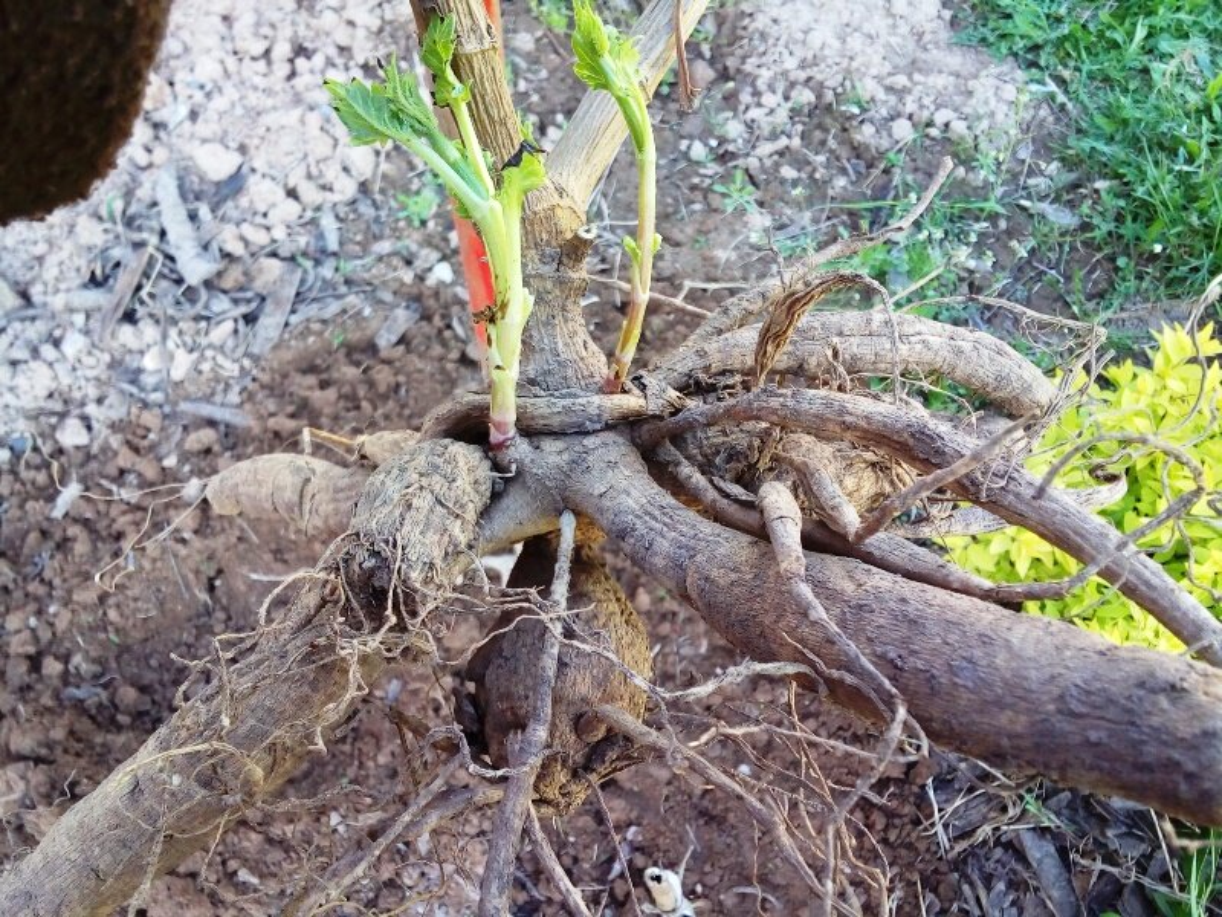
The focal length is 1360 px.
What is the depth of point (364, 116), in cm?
59.3
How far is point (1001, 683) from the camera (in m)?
0.556
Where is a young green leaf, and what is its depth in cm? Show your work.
Position in the image: (384, 107)
Endpoints: (332, 98), (436, 116)
Apparent span = √((436 − 332)² + (116 − 98)²) = 106 px
Actual span ≈ 4.6 cm
Distance = focal length × actual span / apparent span = 1360 × 4.6 / 106 = 59.0 cm
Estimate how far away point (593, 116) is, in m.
0.811
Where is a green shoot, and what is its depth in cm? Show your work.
Position in the image: (463, 184)
Endpoints: (393, 58), (515, 434)
Apparent span = √((515 − 393)² + (434 − 58)²) = 395 px
Actual span ≈ 17.9 cm
Distance = focal length × actual span / apparent span = 1360 × 17.9 / 395 = 61.6 cm
